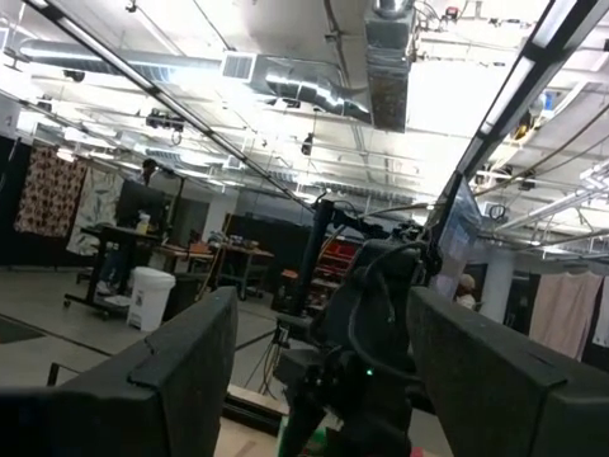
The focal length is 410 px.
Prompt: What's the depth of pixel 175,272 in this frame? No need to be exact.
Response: 5.1 meters

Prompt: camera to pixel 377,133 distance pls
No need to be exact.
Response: 4.9 meters

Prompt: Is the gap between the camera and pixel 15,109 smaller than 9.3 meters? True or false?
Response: true

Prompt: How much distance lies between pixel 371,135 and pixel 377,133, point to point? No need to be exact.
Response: 0.1 meters

